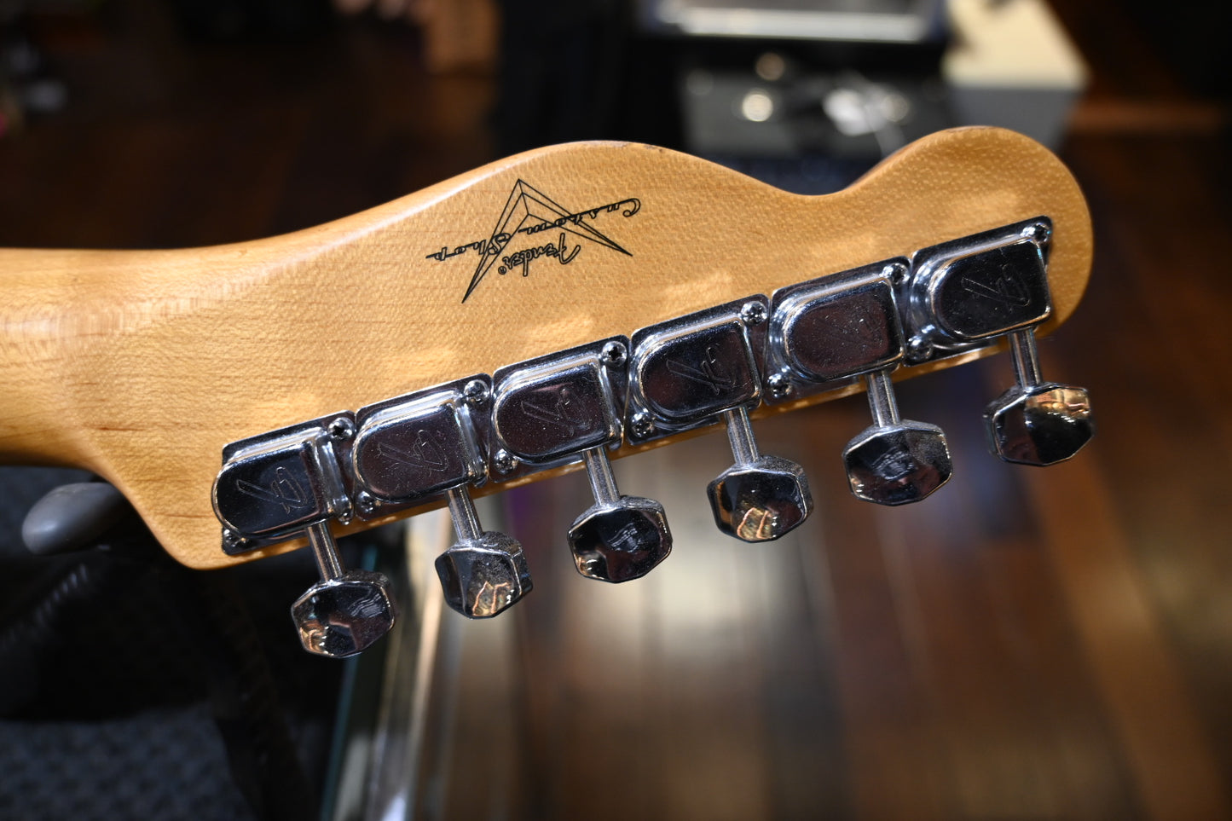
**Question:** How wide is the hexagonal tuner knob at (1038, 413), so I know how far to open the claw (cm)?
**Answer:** 1.8cm.

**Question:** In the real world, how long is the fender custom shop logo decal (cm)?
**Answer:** 3.8cm.

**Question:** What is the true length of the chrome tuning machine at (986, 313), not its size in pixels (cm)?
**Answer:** 4.2cm.

